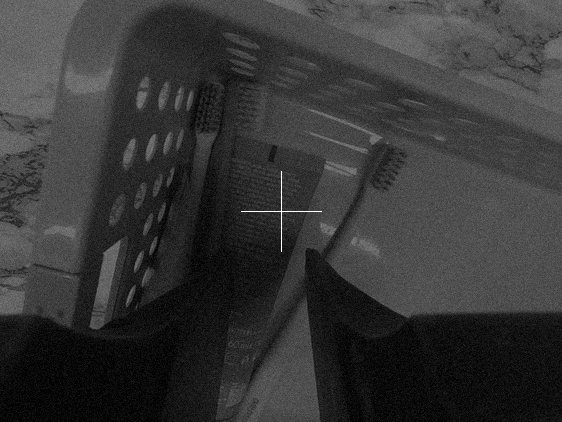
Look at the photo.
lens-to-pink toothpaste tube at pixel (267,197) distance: 14.6 centimetres
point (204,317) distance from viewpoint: 9.3 centimetres
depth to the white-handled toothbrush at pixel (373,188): 15.9 centimetres
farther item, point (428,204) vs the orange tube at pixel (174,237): point (428,204)
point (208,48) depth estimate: 9.7 centimetres
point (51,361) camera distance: 3.8 centimetres
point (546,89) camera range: 15.8 centimetres
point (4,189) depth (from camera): 14.7 centimetres
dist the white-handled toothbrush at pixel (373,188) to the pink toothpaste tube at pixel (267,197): 5.0 centimetres
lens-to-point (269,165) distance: 14.4 centimetres
